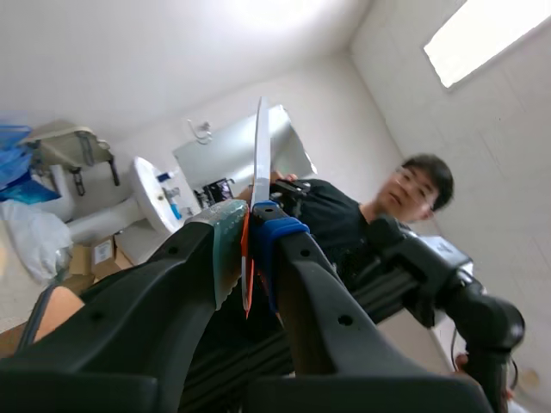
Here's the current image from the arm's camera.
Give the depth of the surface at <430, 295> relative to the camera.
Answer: 67.5 cm
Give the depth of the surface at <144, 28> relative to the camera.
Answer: 151.7 cm
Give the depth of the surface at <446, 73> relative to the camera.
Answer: 191.6 cm
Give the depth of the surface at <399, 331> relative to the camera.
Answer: 232.8 cm
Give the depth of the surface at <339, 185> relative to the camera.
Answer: 279.5 cm
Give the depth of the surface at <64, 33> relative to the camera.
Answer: 133.9 cm
